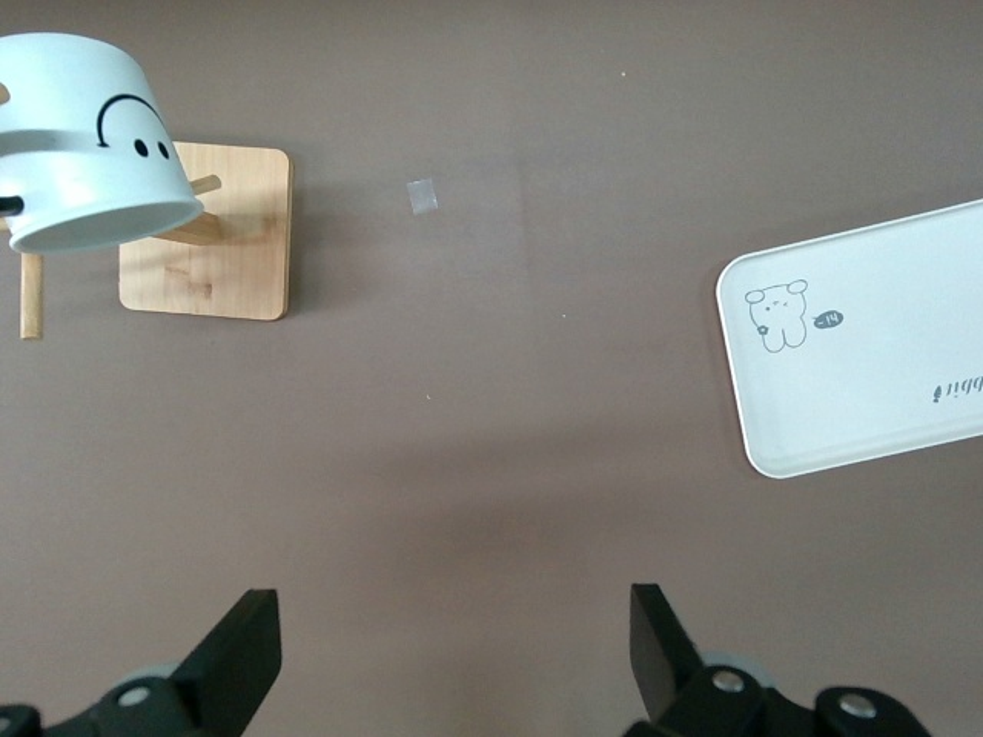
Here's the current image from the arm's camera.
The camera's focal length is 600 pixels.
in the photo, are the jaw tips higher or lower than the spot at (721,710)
The jaw tips are higher in the photo.
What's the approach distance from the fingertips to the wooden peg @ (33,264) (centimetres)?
19.2 centimetres ahead.
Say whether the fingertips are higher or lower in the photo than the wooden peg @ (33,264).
In the photo, the fingertips appear lower than the wooden peg @ (33,264).
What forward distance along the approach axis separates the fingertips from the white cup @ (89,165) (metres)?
It's 0.146 metres.
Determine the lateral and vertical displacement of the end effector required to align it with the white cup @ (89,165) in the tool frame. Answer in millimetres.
Aligning the claw with the white cup @ (89,165) in the gripper's own frame takes 194 millimetres to the left and 156 millimetres up.
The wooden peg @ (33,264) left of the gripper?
yes
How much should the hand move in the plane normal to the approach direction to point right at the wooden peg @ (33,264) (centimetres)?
Go 26.2 centimetres to the left and 11.1 centimetres up.
